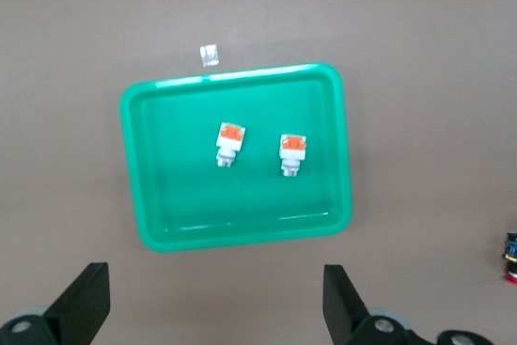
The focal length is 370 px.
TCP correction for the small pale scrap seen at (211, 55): 0.037 m to the left, 0.149 m up
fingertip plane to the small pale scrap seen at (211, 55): 0.422 m
